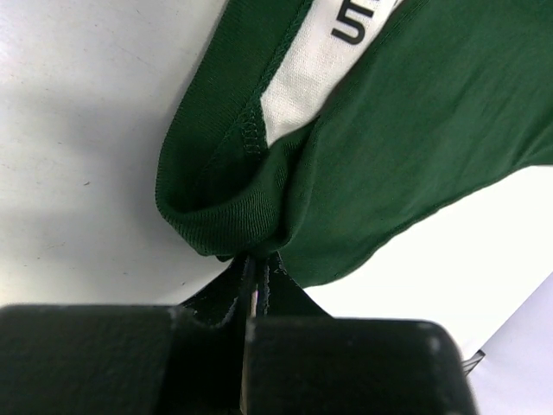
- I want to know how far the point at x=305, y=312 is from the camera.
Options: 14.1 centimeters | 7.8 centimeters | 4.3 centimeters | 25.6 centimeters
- 7.8 centimeters
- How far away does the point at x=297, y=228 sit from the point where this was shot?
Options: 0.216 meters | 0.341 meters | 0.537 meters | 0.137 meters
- 0.137 meters
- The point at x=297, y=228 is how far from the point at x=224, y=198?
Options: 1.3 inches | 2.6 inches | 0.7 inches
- 1.3 inches
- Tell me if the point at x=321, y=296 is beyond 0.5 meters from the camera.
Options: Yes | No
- No
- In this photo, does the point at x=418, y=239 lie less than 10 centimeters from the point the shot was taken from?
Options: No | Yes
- No
